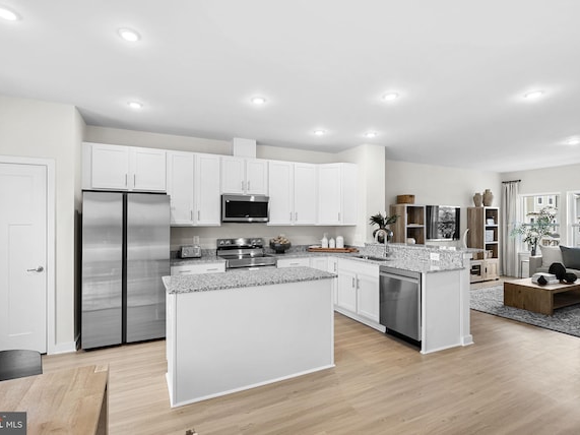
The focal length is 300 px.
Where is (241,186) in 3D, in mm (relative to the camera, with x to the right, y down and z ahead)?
(-750, -474, 4608)

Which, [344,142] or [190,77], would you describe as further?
[344,142]

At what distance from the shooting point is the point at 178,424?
2.10 metres

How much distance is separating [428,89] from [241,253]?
10.8 ft

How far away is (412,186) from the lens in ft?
22.6

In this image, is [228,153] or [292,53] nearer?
[292,53]

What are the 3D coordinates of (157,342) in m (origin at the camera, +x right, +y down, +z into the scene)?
(-1.59, 1.49, 3.60)

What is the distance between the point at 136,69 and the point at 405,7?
7.01 feet

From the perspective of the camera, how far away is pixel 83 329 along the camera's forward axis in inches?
129

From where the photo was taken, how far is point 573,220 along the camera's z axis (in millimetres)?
6969

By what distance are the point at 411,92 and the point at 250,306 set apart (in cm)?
260

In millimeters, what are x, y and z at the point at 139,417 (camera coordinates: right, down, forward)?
(-1093, 1447, 2170)

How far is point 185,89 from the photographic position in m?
2.99

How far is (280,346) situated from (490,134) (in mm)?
4324

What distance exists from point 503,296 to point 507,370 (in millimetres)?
3237

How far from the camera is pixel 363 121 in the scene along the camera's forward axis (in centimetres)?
397

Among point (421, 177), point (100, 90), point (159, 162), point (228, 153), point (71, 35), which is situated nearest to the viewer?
point (71, 35)

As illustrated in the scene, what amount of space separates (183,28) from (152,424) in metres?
2.73

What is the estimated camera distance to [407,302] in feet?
11.4

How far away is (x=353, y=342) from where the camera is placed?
361 cm

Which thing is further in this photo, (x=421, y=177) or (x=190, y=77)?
(x=421, y=177)

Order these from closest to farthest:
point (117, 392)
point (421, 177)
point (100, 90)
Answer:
point (117, 392)
point (100, 90)
point (421, 177)

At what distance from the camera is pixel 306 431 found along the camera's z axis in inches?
80.9
